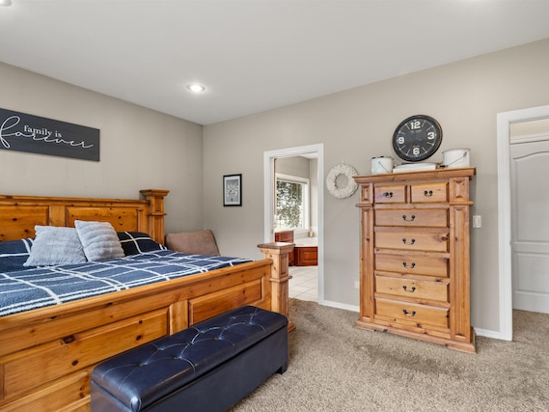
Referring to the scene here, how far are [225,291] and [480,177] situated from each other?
2450mm

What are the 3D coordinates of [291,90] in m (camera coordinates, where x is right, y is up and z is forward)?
(0.21, 1.35, 3.45)

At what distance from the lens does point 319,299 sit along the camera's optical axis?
3.60 metres

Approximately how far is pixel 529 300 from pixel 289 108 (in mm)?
3643

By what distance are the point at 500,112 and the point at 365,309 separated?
216 centimetres

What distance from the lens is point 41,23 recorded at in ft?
7.55

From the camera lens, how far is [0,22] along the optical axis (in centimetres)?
229

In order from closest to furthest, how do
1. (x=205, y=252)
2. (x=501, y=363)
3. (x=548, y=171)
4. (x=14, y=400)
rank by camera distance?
(x=14, y=400), (x=501, y=363), (x=548, y=171), (x=205, y=252)

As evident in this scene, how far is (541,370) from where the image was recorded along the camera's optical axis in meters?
2.01

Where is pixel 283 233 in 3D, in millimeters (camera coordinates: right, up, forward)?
(185, -553, 6057)

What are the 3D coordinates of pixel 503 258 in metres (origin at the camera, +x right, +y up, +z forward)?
(2.01, -0.46, 2.51)

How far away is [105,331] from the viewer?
160 cm

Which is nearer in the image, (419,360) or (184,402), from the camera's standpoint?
(184,402)

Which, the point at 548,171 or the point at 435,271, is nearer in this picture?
the point at 435,271

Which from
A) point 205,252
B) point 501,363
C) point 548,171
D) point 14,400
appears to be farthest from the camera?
point 205,252

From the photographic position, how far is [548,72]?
7.73 feet

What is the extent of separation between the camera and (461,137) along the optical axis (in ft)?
8.87

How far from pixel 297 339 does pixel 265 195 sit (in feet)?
6.62

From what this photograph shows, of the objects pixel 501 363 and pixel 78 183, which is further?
pixel 78 183

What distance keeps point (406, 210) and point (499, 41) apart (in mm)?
1604

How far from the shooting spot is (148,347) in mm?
1598

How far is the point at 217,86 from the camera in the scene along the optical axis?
11.0ft

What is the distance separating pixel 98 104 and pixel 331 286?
3.47 meters
